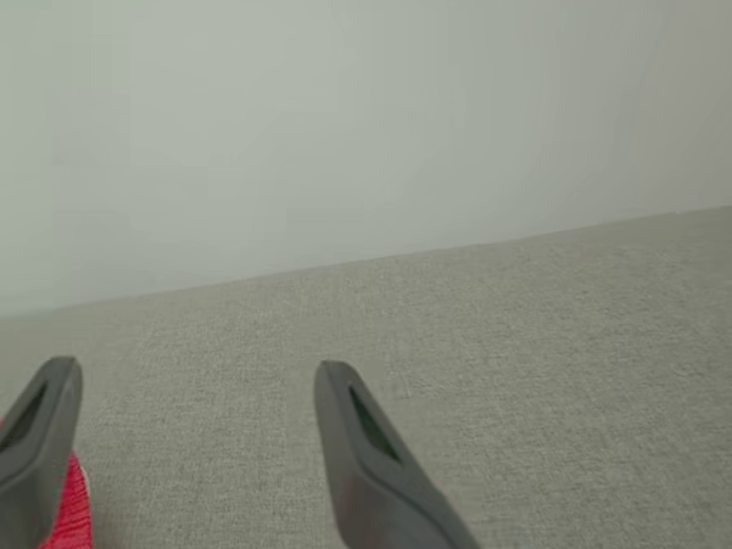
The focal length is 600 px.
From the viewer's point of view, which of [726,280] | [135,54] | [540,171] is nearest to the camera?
[726,280]

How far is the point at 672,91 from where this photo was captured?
23.01 inches

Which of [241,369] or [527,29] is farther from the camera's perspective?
[527,29]

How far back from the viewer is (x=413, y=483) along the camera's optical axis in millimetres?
82

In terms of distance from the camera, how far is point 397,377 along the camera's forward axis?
286mm

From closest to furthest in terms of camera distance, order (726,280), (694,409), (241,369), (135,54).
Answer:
(694,409) < (241,369) < (726,280) < (135,54)

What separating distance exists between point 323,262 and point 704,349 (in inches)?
15.11

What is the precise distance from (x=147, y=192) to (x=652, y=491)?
1.622ft

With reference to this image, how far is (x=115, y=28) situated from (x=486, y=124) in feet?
1.130

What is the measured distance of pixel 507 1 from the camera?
1.761ft

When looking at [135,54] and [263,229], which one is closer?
[135,54]

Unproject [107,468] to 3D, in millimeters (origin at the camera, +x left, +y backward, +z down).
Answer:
(110, -240, 85)

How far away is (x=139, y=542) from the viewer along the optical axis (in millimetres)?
206

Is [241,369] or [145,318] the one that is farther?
[145,318]

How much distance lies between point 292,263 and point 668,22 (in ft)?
1.225

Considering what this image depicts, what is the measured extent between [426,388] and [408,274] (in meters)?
0.130

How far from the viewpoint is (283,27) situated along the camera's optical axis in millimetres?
524

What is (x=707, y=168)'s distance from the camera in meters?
0.619

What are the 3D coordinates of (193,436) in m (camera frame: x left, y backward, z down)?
(0.076, -0.256, 0.073)

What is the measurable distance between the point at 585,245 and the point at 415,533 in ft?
1.182

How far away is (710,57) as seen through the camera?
574mm

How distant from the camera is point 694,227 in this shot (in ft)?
1.383

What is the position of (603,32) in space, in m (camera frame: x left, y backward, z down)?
(-0.188, -0.556, -0.198)
